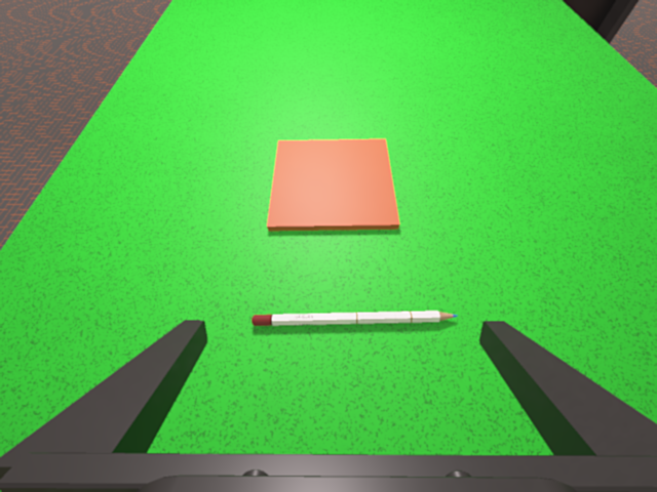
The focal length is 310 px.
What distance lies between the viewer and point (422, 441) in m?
0.166

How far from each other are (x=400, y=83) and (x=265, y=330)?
318 millimetres

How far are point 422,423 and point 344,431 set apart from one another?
0.043 meters

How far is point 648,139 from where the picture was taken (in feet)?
0.975

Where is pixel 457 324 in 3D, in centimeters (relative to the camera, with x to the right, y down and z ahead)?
(8.4, 5.1, 20.0)

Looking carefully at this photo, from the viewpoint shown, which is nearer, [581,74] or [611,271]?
[611,271]

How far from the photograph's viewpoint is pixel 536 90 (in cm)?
34.7

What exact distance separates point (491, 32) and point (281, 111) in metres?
0.329

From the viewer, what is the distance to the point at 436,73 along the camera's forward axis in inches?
14.60

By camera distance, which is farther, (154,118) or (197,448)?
(154,118)

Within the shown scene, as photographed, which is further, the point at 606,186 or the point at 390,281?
the point at 606,186

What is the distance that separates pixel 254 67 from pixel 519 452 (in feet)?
1.465

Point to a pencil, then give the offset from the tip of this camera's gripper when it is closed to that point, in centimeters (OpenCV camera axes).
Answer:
[349,318], offset (0.8, 1.7, 9.0)

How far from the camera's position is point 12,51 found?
1.904 metres

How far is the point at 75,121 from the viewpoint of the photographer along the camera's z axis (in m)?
1.494

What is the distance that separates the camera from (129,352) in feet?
0.638

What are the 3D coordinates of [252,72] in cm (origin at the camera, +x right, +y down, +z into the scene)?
(-9.4, -21.5, 38.0)

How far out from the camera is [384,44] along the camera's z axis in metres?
0.413

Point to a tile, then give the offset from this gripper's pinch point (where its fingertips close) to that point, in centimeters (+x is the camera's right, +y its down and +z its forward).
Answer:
(333, 187), offset (-0.1, -8.0, 15.4)
